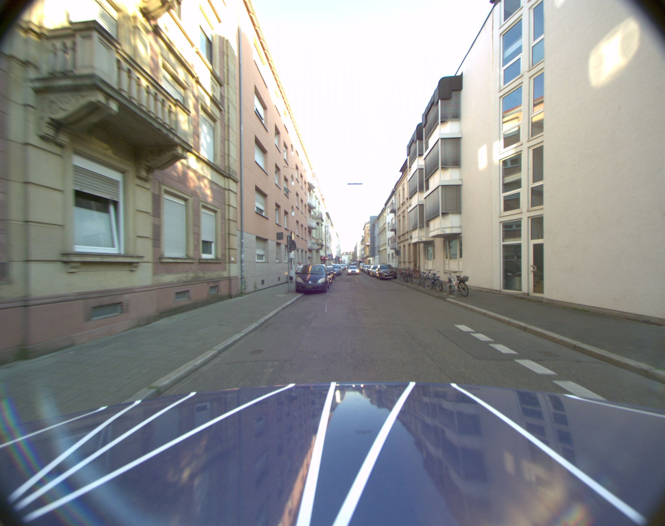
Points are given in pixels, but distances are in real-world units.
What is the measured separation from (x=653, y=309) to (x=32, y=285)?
1203cm

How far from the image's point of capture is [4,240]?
3436mm

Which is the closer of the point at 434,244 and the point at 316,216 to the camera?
the point at 434,244

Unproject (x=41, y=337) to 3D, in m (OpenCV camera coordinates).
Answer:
(-4.64, 1.14, 3.71)

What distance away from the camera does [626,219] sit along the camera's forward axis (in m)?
5.74

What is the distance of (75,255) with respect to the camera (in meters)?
4.41

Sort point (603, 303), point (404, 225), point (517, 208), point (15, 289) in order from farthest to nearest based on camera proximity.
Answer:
point (404, 225), point (517, 208), point (603, 303), point (15, 289)

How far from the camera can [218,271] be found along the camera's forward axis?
912 cm

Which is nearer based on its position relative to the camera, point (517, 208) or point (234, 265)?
point (234, 265)

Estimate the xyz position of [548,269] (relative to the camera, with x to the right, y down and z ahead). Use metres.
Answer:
(7.36, 0.15, 8.02)

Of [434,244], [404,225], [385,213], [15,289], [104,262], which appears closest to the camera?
[15,289]

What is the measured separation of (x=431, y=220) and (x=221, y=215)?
42.9 feet

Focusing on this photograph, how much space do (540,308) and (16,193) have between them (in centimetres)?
1304

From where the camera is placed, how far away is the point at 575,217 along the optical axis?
23.1ft

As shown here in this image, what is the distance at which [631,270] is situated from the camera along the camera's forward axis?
563 centimetres

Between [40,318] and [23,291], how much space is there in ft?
1.58

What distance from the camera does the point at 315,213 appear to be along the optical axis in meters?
35.0

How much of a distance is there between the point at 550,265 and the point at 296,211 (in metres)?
18.6

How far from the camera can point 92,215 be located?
18.4 ft

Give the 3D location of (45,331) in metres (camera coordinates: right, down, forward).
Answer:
(-4.65, 1.06, 3.77)

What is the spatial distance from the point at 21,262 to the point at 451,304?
11498 mm

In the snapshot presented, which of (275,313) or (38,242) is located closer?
(38,242)

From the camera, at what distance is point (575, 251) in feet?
23.0
